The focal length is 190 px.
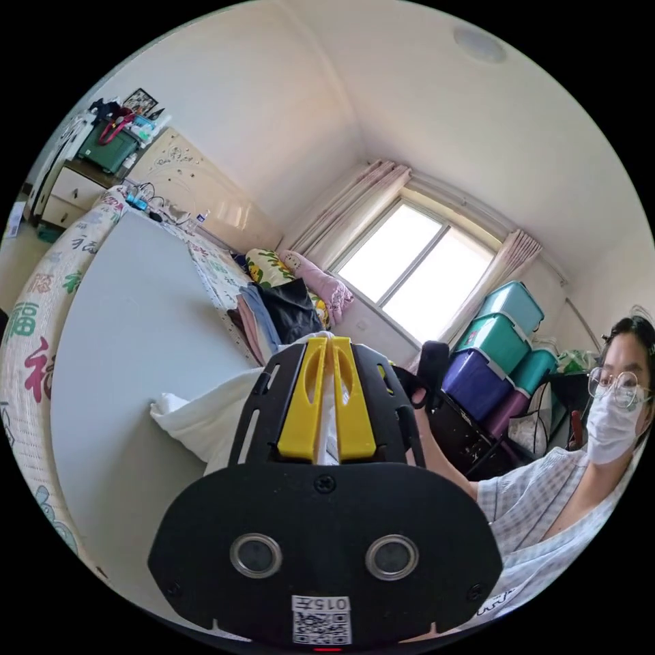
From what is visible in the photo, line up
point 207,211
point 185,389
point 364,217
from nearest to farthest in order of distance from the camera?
point 185,389
point 207,211
point 364,217

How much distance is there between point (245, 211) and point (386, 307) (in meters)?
1.927

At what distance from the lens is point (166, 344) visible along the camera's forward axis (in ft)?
0.967

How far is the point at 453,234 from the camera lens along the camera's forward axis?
1.865m

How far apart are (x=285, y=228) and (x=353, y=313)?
61.87 inches

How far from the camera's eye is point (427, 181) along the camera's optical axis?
1.783 m

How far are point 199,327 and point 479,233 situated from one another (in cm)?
260.5

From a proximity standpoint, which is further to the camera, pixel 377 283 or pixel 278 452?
pixel 377 283

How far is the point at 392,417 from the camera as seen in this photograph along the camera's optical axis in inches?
2.77

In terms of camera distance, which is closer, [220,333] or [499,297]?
[220,333]

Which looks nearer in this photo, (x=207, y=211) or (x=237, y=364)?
(x=237, y=364)

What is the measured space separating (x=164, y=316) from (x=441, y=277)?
2270 mm

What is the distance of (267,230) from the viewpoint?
2.170m

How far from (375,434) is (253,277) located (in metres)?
1.718

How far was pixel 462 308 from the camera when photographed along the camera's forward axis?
4.724 feet

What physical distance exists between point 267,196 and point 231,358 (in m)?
2.249

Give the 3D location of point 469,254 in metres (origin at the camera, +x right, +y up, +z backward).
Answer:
(1.592, 0.906, -1.752)

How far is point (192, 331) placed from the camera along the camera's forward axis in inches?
15.53

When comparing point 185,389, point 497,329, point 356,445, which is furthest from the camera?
point 497,329

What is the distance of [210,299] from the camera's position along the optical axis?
24.75 inches

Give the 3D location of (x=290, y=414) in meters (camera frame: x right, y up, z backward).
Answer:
(-0.016, -0.033, -0.073)

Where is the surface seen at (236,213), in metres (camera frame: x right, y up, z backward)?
(-1.037, 1.315, -1.712)

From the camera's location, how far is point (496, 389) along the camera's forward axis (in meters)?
0.878
